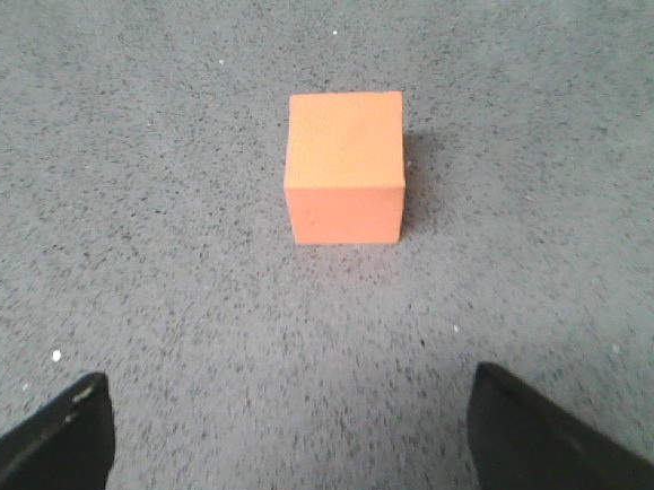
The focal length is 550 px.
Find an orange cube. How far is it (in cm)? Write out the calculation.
Pixel: (343, 168)
Opposite edges: (343, 93), (346, 241)
Size in the image = √((346 − 343)² + (241 − 93)²) = 148 px
Physical size ≈ 8.1 cm
Depth = focal length × physical size / size in the image = 550 × 8.1 / 148 = 30.1 cm
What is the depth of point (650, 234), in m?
0.307
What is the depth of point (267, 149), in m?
0.362
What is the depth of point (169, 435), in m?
0.288
